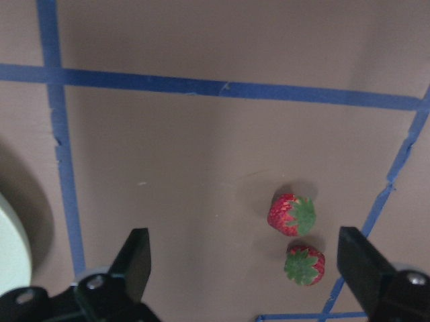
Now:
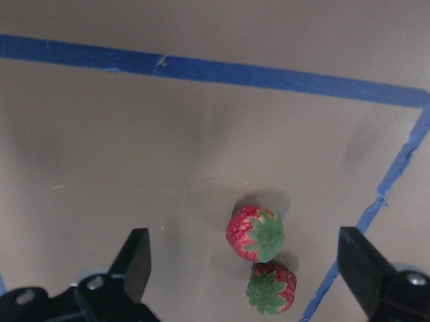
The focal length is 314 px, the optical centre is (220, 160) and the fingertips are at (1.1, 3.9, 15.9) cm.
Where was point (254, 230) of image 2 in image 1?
[293, 209]
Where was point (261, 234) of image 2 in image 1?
[299, 212]
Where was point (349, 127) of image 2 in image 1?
[361, 127]
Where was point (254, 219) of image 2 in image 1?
[292, 202]
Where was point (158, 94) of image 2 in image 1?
[221, 109]
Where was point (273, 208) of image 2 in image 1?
[305, 195]
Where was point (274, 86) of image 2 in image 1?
[305, 100]
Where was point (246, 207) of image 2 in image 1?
[284, 194]
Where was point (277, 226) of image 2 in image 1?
[311, 206]
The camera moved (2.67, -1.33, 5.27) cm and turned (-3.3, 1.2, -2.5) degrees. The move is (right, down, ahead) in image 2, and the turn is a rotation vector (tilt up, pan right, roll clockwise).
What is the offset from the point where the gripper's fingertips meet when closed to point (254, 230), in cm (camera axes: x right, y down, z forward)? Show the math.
Same point in image 1: (293, 209)
Lens distortion: small
Corrected for the turn = (293, 209) rotated by (3.3, -1.2, 2.5) degrees = (284, 193)
Parallax in y = 193 − 230 = -37 px
Pixels from centre = 193 − 160 = 33 px
Depth = (focal length × move down − pixels from centre × move ahead) / parallax = (314 × (-1.33) − 33 × 5.27) / (-37) = (-417.62 − 173.91) / (-37) = -591.53 / (-37) = 16.0 cm
Right of the camera = (x − centre x) × depth / focal length = (254 − 220) × 16.0 / 314 = 1.7 cm
Down from the camera = (y − centre y) × depth / focal length = (230 − 160) × 16.0 / 314 = 3.6 cm
Offset = (right, down, depth) − fingertips = (1.7, 3.6, 16.0) − (1.1, 3.9, 15.9) = (0.6, -0.3, 0.1) cm
Between the fingers? yes
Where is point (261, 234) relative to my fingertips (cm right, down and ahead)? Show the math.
Same point in image 1: (299, 212)
Lens distortion: small
Corrected for the turn = (299, 212) rotated by (3.3, -1.2, 2.5) degrees = (290, 197)
Parallax in y = 197 − 234 = -37 px
Pixels from centre = 197 − 160 = 37 px
Depth = (focal length × move down − pixels from centre × move ahead) / parallax = (314 × (-1.33) − 37 × 5.27) / (-37) = (-417.62 − 194.99) / (-37) = -612.61 / (-37) = 16.6 cm
Right of the camera = (x − centre x) × depth / focal length = (261 − 220) × 16.6 / 314 = 2.2 cm
Down from the camera = (y − centre y) × depth / focal length = (234 − 160) × 16.6 / 314 = 3.9 cm
Offset = (right, down, depth) − fingertips = (2.2, 3.9, 16.6) − (1.1, 3.9, 15.9) = (1.1, 0.0, 0.7) cm
Between the fingers? maybe
